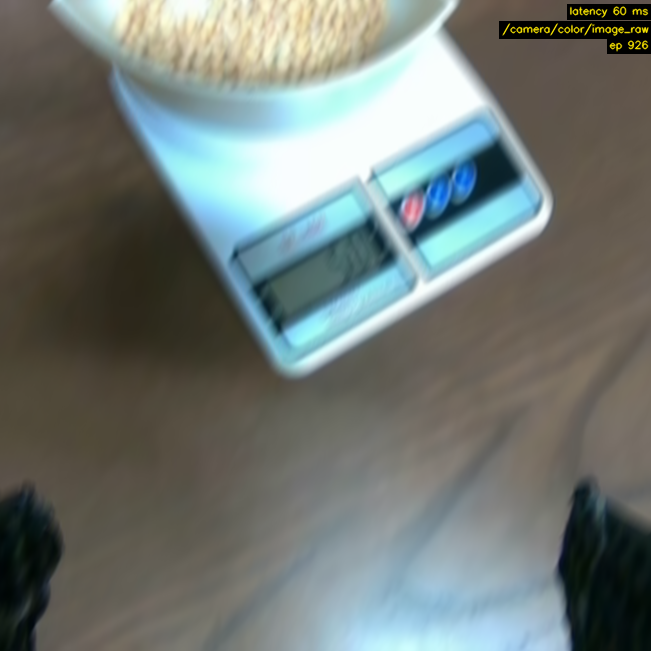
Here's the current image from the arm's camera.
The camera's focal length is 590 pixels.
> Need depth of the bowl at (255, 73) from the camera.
About 24.9 centimetres
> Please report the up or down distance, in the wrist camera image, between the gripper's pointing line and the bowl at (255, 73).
Up by 5.9 centimetres
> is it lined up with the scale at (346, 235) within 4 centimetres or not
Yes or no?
Yes
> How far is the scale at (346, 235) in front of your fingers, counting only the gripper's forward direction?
About 19.0 centimetres
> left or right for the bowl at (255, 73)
Left
